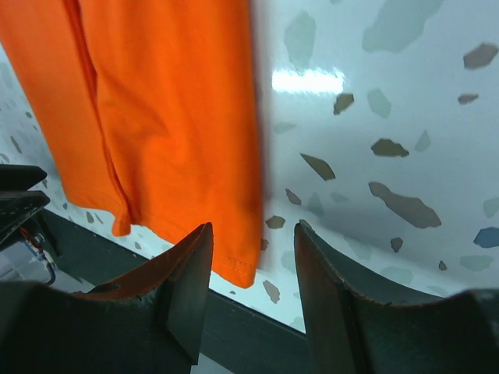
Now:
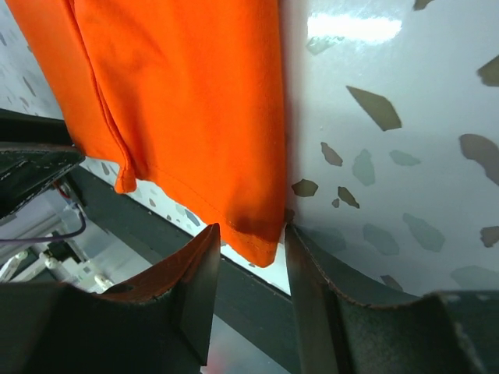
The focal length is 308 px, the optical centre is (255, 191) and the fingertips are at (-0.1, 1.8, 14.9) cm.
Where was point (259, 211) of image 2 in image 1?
[241, 240]
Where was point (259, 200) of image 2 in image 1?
[241, 231]
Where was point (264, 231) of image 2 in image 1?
[245, 257]
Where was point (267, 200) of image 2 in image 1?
[248, 231]
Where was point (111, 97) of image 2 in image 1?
[117, 159]
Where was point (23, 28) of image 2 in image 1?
[32, 102]
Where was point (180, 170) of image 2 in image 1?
[174, 214]
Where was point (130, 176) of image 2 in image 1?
[126, 221]
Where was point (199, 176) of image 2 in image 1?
[191, 218]
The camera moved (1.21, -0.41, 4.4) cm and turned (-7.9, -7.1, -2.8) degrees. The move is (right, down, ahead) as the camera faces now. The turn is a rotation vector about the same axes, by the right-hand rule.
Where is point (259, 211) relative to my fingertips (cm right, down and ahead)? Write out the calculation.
Match in image 1: (241, 240)
Lens distortion: small
Corrected for the turn = (241, 240) rotated by (7.9, 7.1, 2.8) degrees = (278, 197)
Disparity in x = 278 - 259 = 19 px
Pixels from centre = 278 - 255 = 23 px
Depth = (focal length · move right - pixels from centre · move ahead) / disparity = (308 · 1.21 - 23 · 4.4) / 19 = (372.68 - 101.2) / 19 = 271.48 / 19 = 14.3 cm
Right of the camera = (x - centre x) · depth / focal length = (259 - 255) · 14.3 / 308 = 0.2 cm
Down from the camera = (y - centre y) · depth / focal length = (211 - 191) · 14.3 / 308 = 0.9 cm
Offset = (right, down, depth) - fingertips = (0.2, 0.9, 14.3) - (-0.1, 1.8, 14.9) = (0.3, -0.9, -0.6) cm
Would closing now pinch that exact spot? maybe
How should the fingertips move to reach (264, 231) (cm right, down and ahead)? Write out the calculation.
Match in image 1: (245, 257)
Lens distortion: small
Corrected for the turn = (245, 257) rotated by (7.9, 7.1, 2.8) degrees = (281, 214)
Disparity in x = 281 - 264 = 17 px
Pixels from centre = 281 - 255 = 26 px
Depth = (focal length · move right - pixels from centre · move ahead) / disparity = (308 · 1.21 - 26 · 4.4) / 17 = (372.68 - 114.4) / 17 = 258.28 / 17 = 15.2 cm
Right of the camera = (x - centre x) · depth / focal length = (264 - 255) · 15.2 / 308 = 0.4 cm
Down from the camera = (y - centre y) · depth / focal length = (231 - 191) · 15.2 / 308 = 2.0 cm
Offset = (right, down, depth) - fingertips = (0.4, 2.0, 15.2) - (-0.1, 1.8, 14.9) = (0.5, 0.2, 0.3) cm
Would closing now pinch that exact spot? yes
